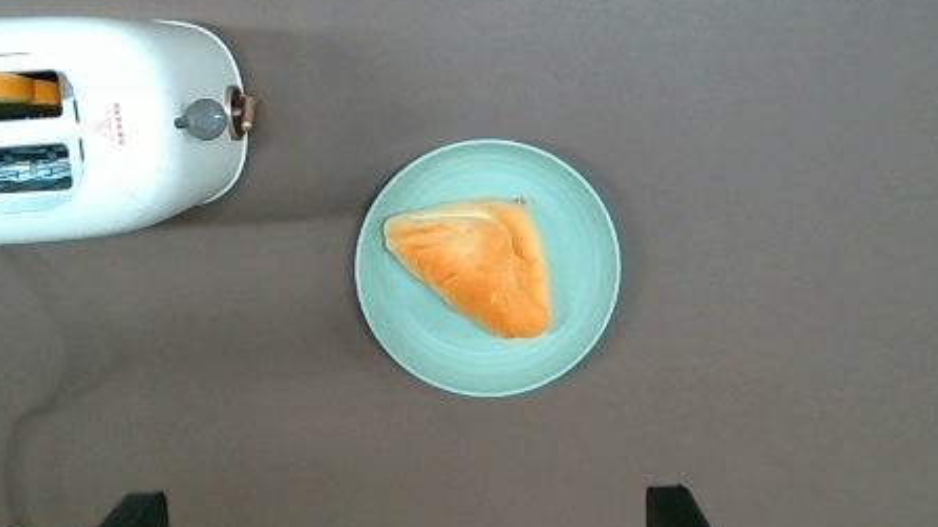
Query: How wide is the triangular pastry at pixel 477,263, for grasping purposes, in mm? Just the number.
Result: 95
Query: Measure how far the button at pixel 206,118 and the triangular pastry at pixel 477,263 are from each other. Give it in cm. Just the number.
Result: 21.6
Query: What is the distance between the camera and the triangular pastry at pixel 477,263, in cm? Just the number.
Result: 58.3
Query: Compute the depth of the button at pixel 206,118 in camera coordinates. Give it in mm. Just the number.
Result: 470
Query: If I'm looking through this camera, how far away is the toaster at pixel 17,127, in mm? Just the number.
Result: 460
